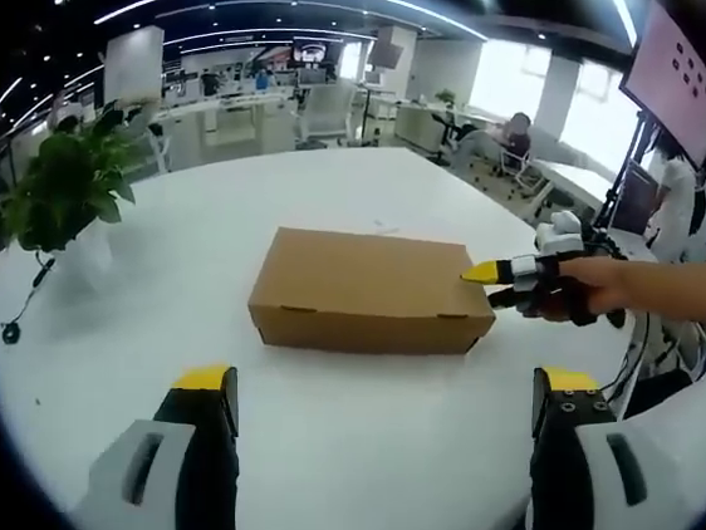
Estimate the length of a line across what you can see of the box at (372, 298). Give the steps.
Real size ~ 16.8 cm
Opposite edges: (368, 352), (377, 236)
Apparent size = sqrt((377 - 368)**2 + (352 - 236)**2) = 116 px
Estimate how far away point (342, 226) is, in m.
0.58
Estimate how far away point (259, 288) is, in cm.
29.2
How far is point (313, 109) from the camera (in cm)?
204.5
